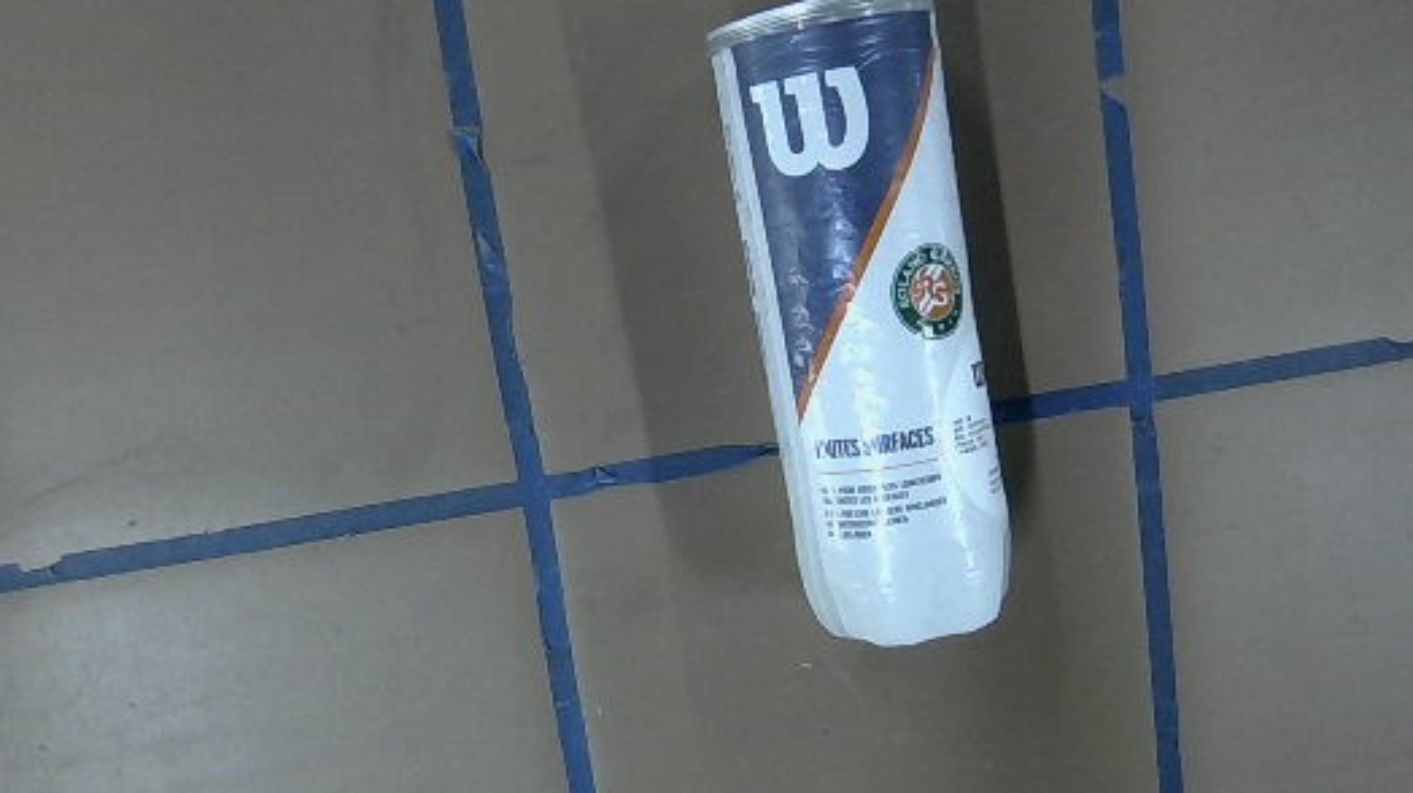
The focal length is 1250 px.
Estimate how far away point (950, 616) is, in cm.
41.8
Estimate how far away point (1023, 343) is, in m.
0.479
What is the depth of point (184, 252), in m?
0.446
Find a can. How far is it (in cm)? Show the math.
Pixel: (829, 79)
Edge pixels: (817, 1), (926, 637)
Size in pixels = sqrt((926 - 817)^2 + (637 - 1)^2) = 645 px
Physical size: about 20.9 cm
Distance = focal length * physical size / size in pixels = 1250 * 20.9 / 645 = 40.5 cm
